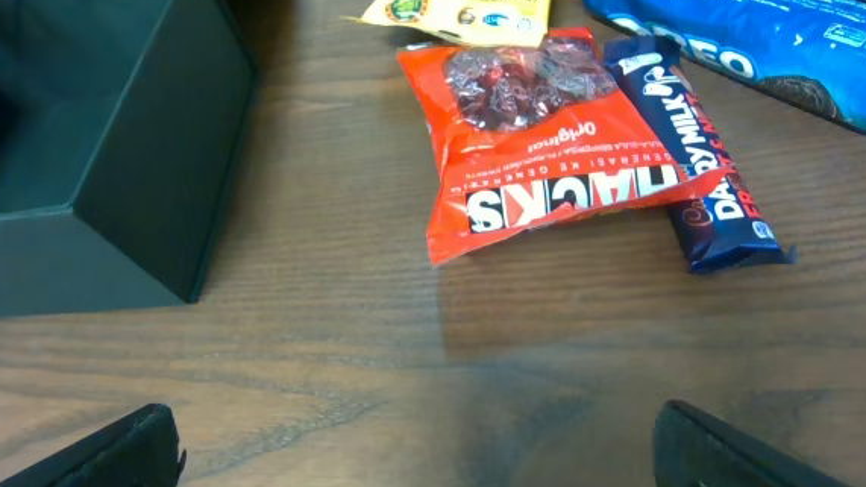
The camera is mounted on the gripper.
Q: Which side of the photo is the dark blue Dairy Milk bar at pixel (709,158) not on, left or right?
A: Left
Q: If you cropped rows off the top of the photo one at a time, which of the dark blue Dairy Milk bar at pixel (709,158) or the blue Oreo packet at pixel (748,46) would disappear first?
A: The blue Oreo packet
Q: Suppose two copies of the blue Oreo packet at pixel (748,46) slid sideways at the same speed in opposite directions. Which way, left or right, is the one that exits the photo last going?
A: Left
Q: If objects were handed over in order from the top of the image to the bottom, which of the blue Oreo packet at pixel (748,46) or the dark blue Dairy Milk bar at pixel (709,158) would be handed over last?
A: The dark blue Dairy Milk bar
